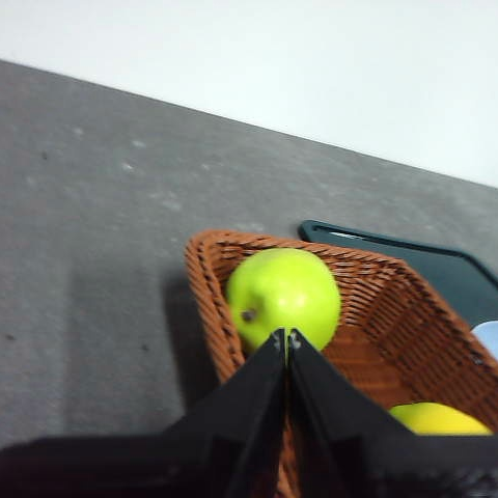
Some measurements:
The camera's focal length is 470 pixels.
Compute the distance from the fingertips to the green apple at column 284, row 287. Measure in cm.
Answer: 13.0
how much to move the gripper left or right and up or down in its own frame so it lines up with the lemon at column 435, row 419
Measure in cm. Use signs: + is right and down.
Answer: +7.4, +9.1
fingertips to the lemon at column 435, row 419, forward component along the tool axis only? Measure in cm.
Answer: 7.7
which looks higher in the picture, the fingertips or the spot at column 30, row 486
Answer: the fingertips
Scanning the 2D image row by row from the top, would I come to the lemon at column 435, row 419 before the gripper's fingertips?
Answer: no
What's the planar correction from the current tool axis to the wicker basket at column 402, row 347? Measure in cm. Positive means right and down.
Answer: +8.7, +12.2
